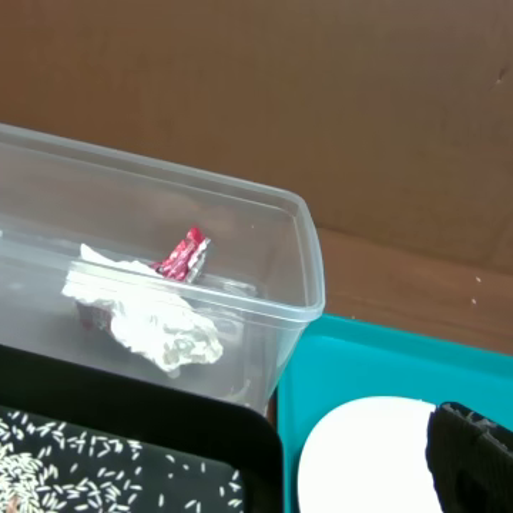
1. How far off is the teal tray located at x=358, y=361 from the hand's fingertips? Measure in centimetres. Digits only.
32.7
